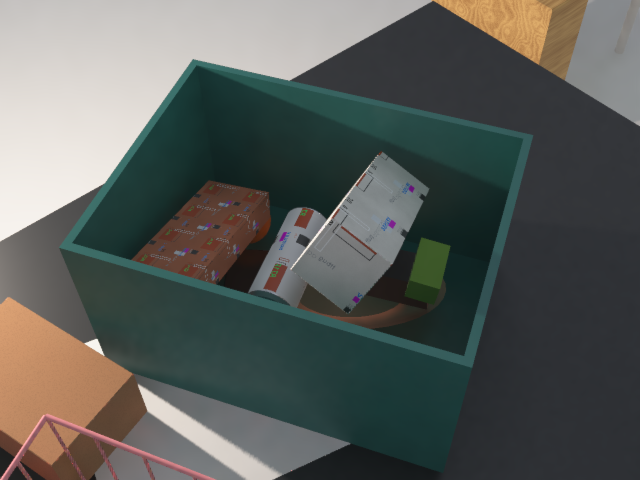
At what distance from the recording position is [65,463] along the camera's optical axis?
0.79 m

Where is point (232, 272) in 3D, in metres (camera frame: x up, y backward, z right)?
(-0.041, -1.001, -0.110)

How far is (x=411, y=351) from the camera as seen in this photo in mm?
687

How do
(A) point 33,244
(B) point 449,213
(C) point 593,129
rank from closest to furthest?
(B) point 449,213 → (A) point 33,244 → (C) point 593,129

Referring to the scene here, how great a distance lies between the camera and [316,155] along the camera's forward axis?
0.98 metres

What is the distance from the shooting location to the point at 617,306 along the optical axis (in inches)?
38.49

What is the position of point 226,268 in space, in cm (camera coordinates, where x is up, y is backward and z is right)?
(-3.2, -88.9, -10.4)

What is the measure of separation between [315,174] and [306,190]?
0.04 metres

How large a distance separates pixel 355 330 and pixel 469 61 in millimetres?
716

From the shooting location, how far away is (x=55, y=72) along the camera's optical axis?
7.736 ft

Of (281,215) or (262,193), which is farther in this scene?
(281,215)

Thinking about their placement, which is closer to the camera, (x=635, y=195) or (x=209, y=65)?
(x=209, y=65)

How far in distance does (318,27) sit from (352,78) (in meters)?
1.30

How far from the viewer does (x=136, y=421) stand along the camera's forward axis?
2.887 feet

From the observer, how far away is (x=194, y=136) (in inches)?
38.52

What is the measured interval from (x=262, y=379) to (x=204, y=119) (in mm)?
351

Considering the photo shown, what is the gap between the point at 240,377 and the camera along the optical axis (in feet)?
2.75
